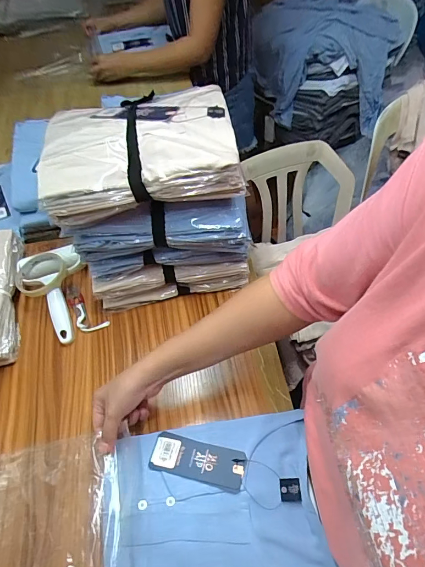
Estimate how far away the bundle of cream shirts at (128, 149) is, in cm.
49.0
